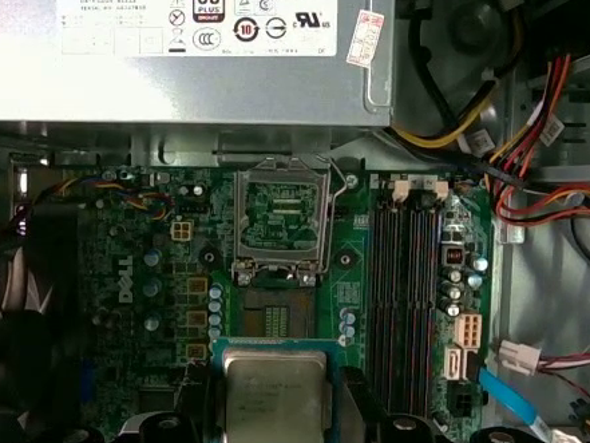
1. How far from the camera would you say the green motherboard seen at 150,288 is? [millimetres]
282
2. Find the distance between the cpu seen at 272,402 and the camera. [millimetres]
156
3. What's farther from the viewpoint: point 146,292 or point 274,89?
point 146,292
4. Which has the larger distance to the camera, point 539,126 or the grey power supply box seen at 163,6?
point 539,126
